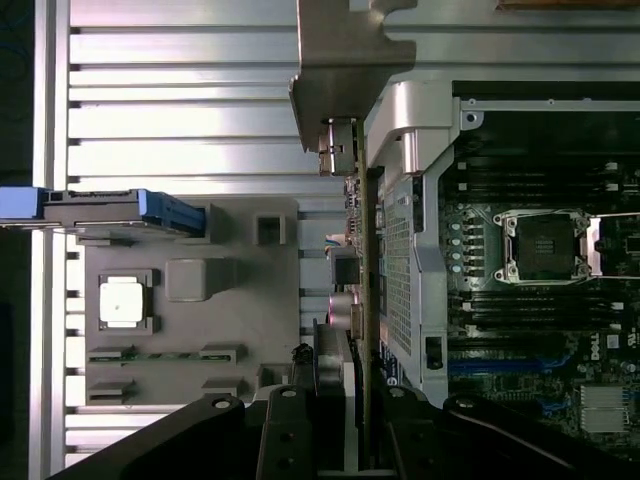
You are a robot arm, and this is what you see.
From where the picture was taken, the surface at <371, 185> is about 0.39 m away.
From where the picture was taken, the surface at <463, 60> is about 0.42 m away.
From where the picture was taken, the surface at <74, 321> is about 0.41 m away.
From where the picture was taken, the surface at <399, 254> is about 0.30 m away.
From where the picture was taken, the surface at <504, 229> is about 0.39 m away.
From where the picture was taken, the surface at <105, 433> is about 0.40 m away.
